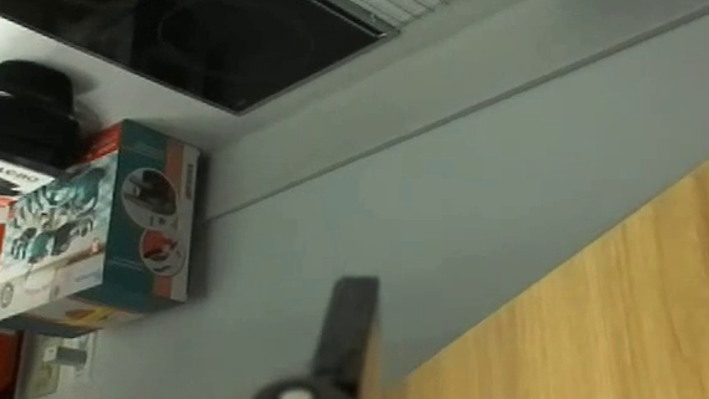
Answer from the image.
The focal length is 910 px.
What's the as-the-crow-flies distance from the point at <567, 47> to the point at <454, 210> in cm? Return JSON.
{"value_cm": 22}
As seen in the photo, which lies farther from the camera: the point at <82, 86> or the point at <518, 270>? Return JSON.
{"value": "point at <82, 86>"}
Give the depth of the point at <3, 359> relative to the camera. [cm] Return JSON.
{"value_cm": 161}
